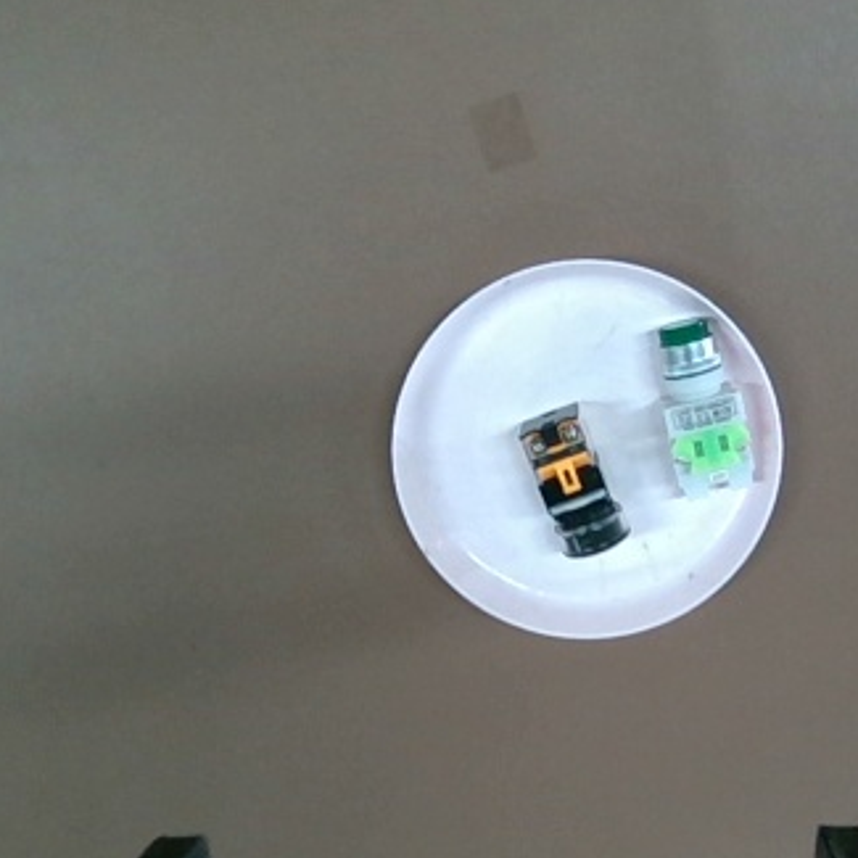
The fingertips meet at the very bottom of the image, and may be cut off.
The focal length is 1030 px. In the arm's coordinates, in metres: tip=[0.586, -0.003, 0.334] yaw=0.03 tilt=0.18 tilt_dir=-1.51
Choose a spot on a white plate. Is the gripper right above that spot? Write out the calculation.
White plate: at (555, 336)
Going straight down, the gripper lands at: (555, 426)
Gap right in the image ≈ 0.000 m
Gap up in the image ≈ 0.037 m
Image right, in the arm's axes = (cos(yaw), sin(yaw)) = (cos(0.03), sin(0.03)) = (1.000, 0.030)
Image up, in the arm's axes = (-sin(yaw), cos(yaw)) = (-0.030, 1.000)
Move = gap right · image right + gap up · image up = 0.000 · (1.000, 0.030) + 0.037 · (-0.030, 1.000) = (-0.001, 0.037) m
Target = tip + move = (0.586, -0.003) + (-0.001, 0.037) = (0.585, 0.034) m
Distance to move = √((-0.001)² + 0.037²) = 0.037 m
Lined up (within 0.02 m)? 0.037 ≥ 0.02, so no
